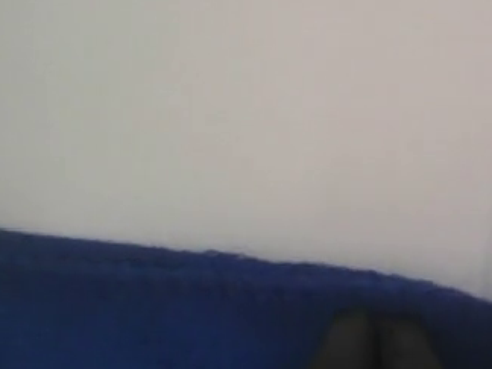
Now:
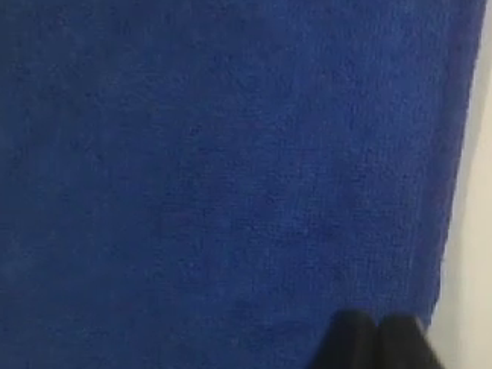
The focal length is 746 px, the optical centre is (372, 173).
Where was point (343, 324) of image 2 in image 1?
on the gripper
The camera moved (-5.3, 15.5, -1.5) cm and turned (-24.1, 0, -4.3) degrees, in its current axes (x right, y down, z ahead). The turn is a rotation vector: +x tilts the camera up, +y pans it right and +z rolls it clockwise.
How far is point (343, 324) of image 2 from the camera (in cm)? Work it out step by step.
Same point in image 1: it moves with the camera, so can't triangulate
Estimated depth ≈ 11.0 cm
